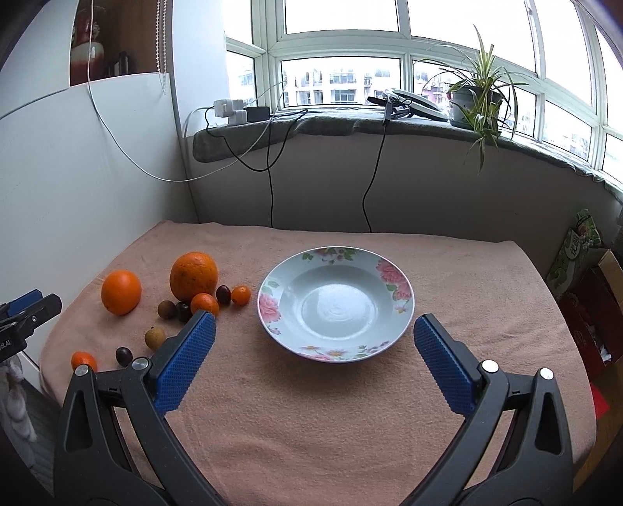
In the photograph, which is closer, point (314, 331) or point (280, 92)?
point (314, 331)

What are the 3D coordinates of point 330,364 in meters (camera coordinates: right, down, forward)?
(0.018, 0.118, 0.218)

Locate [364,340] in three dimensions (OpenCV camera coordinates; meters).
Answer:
(0.052, 0.096, 0.226)

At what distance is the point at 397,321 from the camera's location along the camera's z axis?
0.232 meters

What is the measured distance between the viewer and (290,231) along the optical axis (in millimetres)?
443

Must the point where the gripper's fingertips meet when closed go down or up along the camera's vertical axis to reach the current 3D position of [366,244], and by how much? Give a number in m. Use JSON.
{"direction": "up", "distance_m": 0.039}

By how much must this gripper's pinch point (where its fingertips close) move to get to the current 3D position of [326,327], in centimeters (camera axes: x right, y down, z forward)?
(1.4, 5.6, 12.9)

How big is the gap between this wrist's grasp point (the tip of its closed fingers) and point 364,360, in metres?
0.129

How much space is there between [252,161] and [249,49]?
2.533ft

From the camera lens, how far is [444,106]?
910mm

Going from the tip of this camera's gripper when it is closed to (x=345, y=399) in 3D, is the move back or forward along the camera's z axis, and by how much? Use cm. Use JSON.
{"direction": "forward", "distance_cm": 5.5}

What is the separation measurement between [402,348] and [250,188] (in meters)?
0.492

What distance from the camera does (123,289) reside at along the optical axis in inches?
10.40

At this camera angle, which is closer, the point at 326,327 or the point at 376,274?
the point at 326,327

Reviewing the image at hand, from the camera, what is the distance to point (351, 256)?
1.072 ft

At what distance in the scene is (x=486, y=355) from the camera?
0.194m

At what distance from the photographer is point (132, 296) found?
27.8cm

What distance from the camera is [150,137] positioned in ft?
1.434

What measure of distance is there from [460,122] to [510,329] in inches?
18.89

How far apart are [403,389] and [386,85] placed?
1.304 metres

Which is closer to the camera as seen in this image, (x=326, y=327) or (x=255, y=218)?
(x=326, y=327)

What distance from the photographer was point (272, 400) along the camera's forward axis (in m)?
0.187

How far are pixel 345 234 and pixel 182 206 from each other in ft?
1.548

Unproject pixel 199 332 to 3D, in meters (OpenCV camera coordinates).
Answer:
(-0.048, 0.037, 0.089)

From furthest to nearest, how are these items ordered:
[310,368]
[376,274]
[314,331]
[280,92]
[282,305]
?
[280,92] → [376,274] → [282,305] → [314,331] → [310,368]

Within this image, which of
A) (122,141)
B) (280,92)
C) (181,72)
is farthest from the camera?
(280,92)

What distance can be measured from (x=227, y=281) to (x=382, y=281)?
0.717ft
